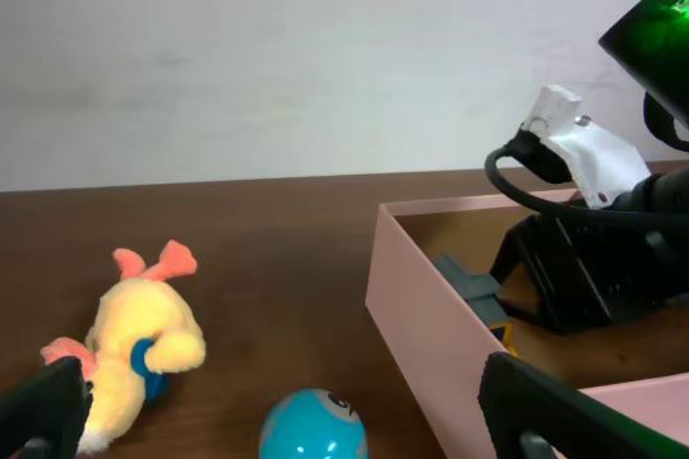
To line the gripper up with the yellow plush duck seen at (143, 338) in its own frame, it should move 0.094 meters to the left and 0.108 meters down.
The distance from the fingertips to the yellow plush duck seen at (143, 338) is 0.199 meters.
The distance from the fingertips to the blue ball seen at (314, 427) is 0.131 meters.
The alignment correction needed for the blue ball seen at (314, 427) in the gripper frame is 0.013 meters to the right and 0.108 meters down.
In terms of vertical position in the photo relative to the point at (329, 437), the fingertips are further up.
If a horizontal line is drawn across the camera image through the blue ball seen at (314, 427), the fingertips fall above it.
